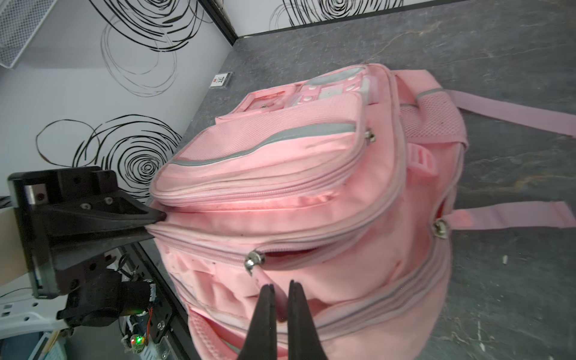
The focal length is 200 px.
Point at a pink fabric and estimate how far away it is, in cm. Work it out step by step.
Position in the image: (471, 220)
Opposite edges: (509, 203), (509, 227)
Size in the image = 227 - 203 = 24 px
True size ~ 2.5 cm
Depth = focal length * true size / size in the image = 200 * 2.5 / 24 = 20.8 cm
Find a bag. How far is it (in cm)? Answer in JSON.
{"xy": [310, 190], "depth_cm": 13.0}
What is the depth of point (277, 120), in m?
0.208
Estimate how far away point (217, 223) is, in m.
0.159
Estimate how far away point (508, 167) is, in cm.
24.6
